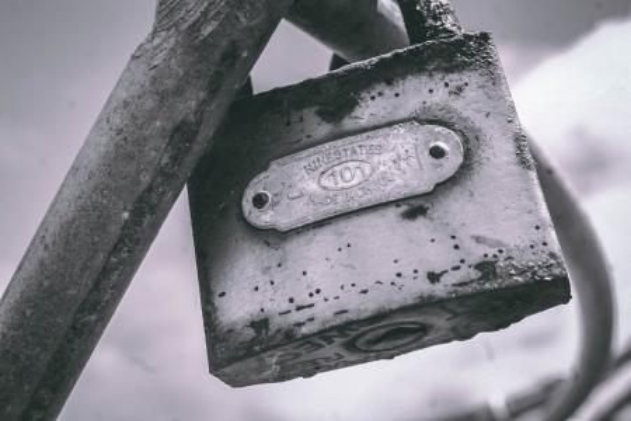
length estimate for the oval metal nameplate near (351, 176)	3.3 centimeters
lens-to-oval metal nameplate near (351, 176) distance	15.7 centimeters
